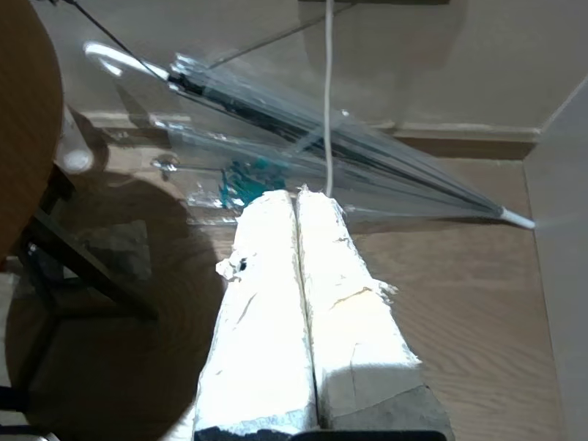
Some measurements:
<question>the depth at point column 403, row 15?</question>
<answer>59cm.</answer>
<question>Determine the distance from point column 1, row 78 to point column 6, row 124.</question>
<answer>3cm.</answer>
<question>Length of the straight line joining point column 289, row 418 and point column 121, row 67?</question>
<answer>71cm.</answer>
